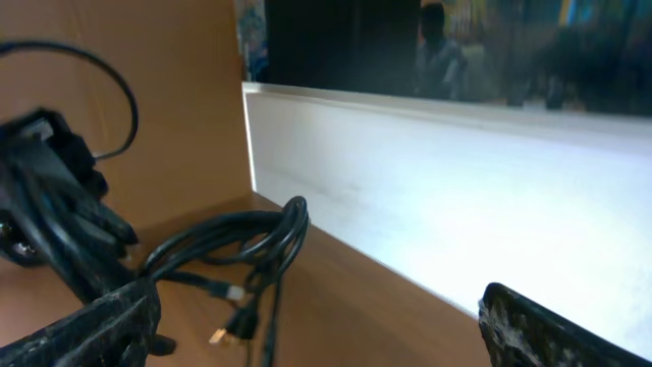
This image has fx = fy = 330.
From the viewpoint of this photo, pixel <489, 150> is 54 centimetres away.
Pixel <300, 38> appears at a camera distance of 113 centimetres.
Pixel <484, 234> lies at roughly 58 centimetres from the camera.
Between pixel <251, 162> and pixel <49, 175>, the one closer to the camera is pixel <49, 175>.
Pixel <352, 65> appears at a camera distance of 102 centimetres.
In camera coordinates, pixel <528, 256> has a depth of 53 centimetres.
